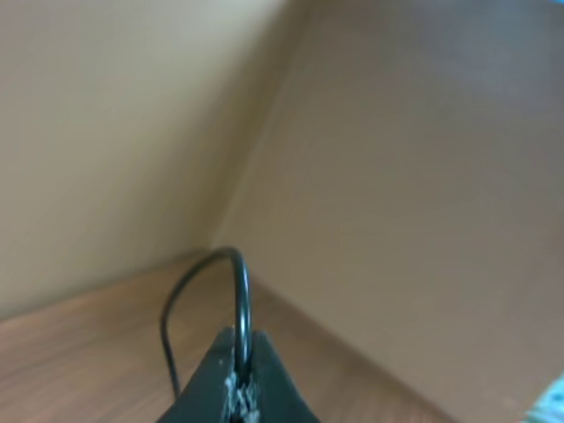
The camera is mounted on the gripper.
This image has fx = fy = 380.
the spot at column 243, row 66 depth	79.0cm
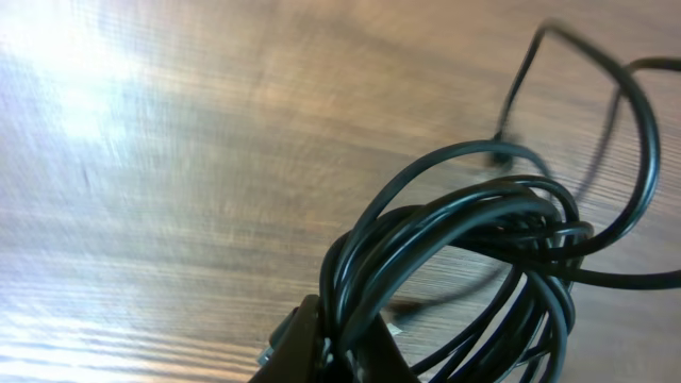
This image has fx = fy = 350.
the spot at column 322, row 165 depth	18.7cm
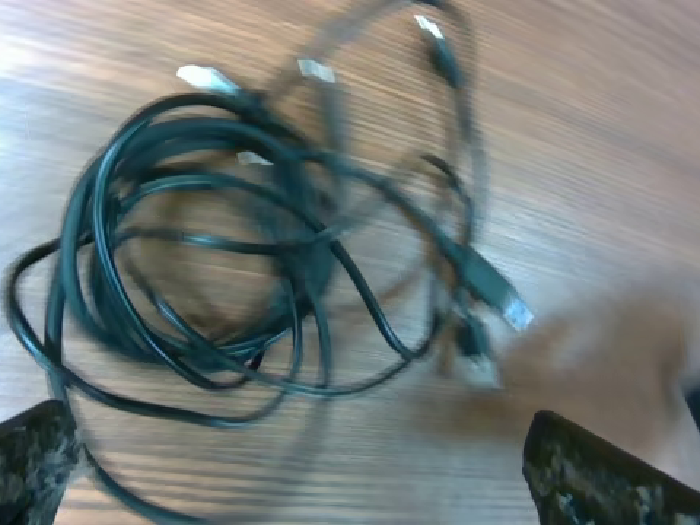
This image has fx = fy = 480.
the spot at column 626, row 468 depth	7.3cm
